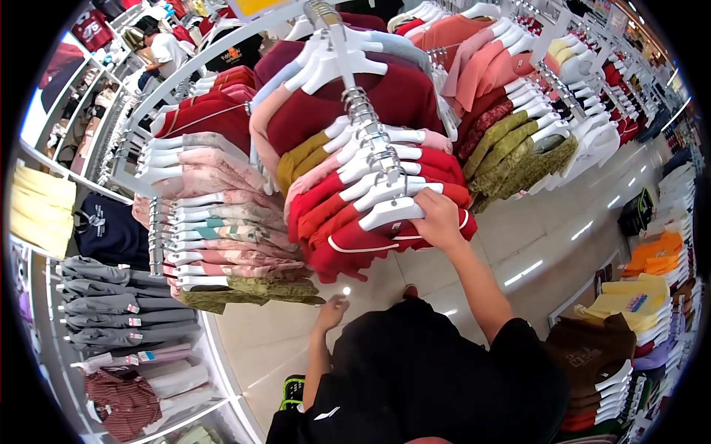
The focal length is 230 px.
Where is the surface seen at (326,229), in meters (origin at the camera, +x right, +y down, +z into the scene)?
(-0.078, 0.008, 0.498)

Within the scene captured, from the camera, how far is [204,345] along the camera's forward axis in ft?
4.95

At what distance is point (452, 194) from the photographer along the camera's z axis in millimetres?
496

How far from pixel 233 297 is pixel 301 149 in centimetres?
64.6

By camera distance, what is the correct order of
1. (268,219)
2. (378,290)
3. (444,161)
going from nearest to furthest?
(444,161)
(268,219)
(378,290)

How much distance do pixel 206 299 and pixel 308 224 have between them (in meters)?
0.50

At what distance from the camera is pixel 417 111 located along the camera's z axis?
51.1 centimetres

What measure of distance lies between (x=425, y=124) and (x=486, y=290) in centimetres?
44.1

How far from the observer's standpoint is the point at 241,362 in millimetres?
1674

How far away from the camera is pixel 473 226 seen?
477mm

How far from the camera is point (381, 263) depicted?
149.3 cm

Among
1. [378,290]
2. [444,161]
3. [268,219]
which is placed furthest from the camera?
[378,290]

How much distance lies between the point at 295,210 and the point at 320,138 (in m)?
0.18

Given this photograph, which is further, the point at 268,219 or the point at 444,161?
the point at 268,219

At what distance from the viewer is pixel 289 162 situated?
0.52 metres

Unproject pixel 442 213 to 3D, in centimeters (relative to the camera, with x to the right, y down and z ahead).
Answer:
(14.5, -2.1, 39.9)

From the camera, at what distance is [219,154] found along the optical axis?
463 mm

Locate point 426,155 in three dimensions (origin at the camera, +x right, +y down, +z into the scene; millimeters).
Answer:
(155, -171, 522)

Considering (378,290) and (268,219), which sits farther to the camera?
(378,290)

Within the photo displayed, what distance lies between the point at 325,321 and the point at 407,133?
0.51 meters

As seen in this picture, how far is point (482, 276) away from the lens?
0.40m

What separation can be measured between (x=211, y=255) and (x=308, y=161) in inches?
13.70
